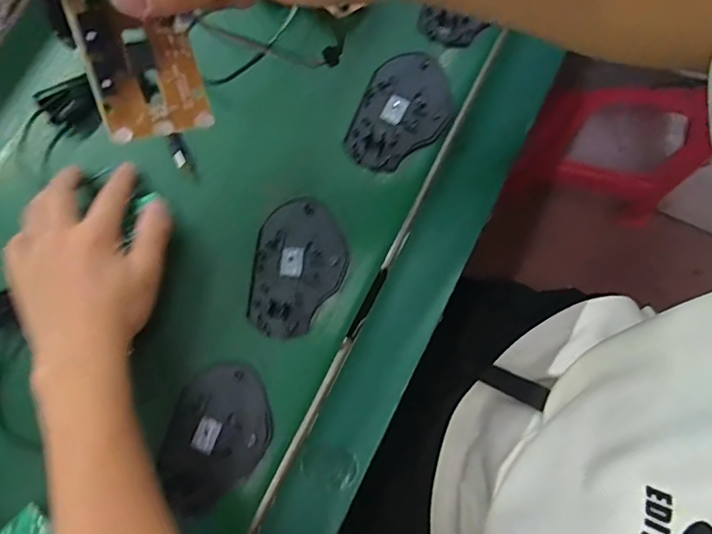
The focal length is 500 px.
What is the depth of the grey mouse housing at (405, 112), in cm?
42.5
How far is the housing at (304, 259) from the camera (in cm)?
40.1
